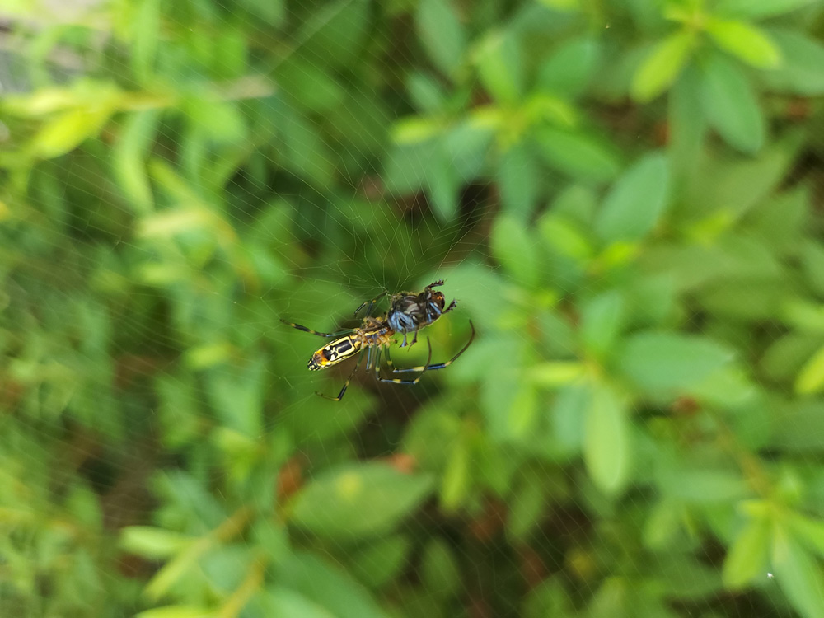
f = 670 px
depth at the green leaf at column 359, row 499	0.207 metres.
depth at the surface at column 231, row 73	0.193 metres.
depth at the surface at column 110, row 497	0.263 metres.
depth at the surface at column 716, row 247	0.186 metres.
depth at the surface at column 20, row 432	0.251 metres.
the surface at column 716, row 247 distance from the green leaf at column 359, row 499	0.129 metres.
